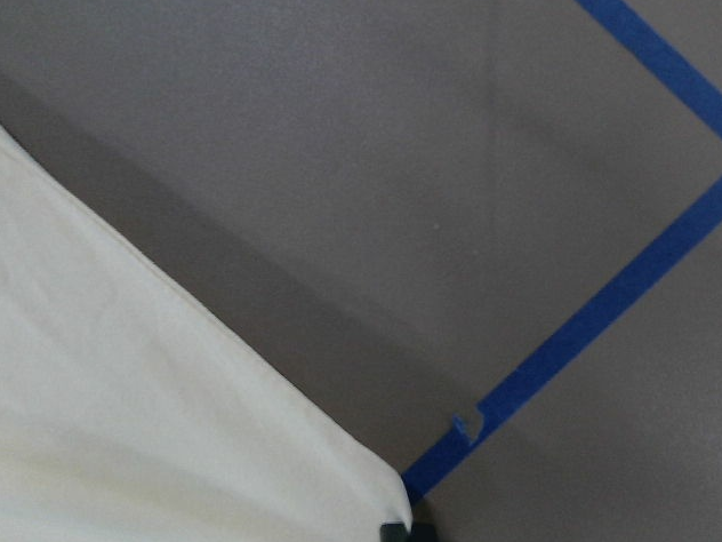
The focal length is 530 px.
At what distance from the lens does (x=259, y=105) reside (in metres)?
0.19

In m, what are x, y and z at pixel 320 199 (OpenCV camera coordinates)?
(-0.014, -0.025, 0.183)

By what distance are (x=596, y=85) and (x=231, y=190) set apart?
0.419 ft

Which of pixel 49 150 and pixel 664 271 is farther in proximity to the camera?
pixel 49 150

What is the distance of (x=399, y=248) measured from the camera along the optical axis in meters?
0.18

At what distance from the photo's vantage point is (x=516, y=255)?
174 millimetres

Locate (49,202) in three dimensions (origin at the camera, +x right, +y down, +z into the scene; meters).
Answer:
(-0.115, -0.025, 0.195)

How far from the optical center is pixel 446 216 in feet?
0.58

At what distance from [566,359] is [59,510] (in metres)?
0.18

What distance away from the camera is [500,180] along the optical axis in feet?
0.57

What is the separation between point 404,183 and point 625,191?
71 millimetres

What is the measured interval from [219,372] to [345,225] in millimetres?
66

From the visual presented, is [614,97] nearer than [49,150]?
Yes

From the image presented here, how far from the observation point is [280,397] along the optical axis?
176 mm

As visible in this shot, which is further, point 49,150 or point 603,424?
point 49,150

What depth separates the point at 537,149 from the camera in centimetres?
17.3

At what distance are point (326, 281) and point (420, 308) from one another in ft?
0.11

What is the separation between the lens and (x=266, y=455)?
0.17 meters

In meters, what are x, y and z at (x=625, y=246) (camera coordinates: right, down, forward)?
(0.085, -0.008, 0.170)

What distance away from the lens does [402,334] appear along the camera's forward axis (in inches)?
7.06

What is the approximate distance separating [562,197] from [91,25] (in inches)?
7.04
